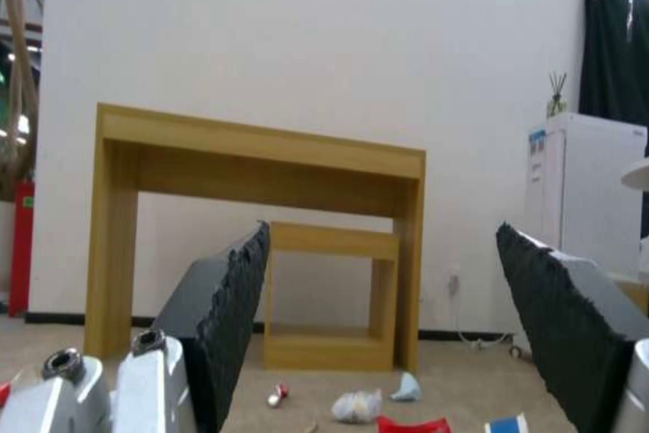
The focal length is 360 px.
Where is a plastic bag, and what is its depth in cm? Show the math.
Pixel: (356, 407)
Edges: (332, 410), (380, 405)
Span in the image = sqrt((380 - 332)^2 + (410 - 405)^2) = 48 px
Physical span: about 15.4 cm
Distance = focal length * physical span / span in the image = 360 * 15.4 / 48 = 115.5 cm
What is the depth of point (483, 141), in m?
2.383
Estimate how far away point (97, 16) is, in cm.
191.9
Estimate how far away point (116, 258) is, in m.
1.528
